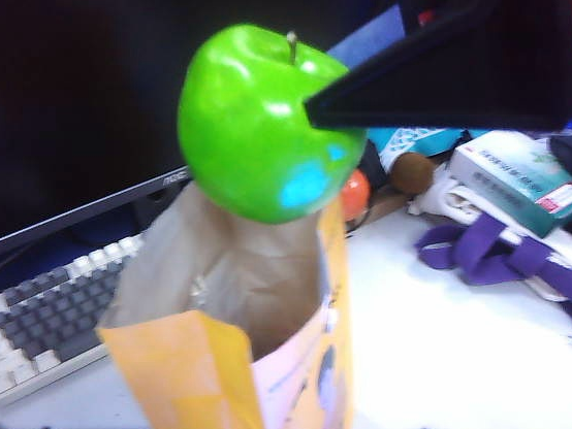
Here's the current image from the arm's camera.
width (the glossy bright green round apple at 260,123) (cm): 7.7
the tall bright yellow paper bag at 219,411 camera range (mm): 254
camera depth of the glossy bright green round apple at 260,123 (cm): 17.2
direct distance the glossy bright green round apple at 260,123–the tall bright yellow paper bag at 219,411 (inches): 6.3
